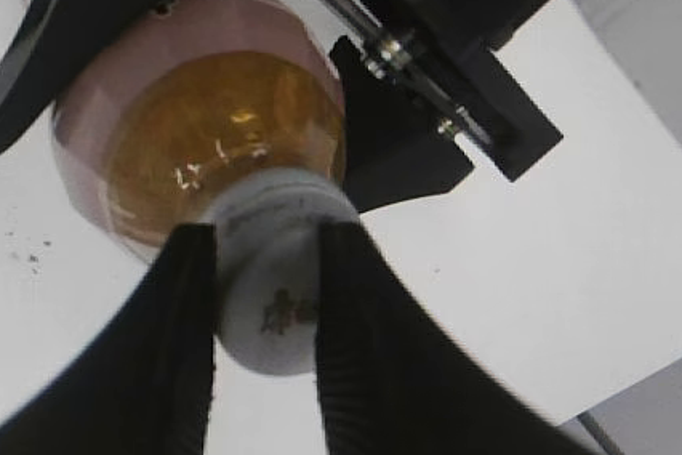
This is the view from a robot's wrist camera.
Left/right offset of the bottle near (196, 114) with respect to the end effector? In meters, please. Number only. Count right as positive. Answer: -0.012
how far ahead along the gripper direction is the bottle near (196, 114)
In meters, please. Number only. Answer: 0.020
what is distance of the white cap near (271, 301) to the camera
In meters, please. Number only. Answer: 0.111
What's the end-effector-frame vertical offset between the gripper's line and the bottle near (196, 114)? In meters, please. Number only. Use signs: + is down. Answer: -0.021
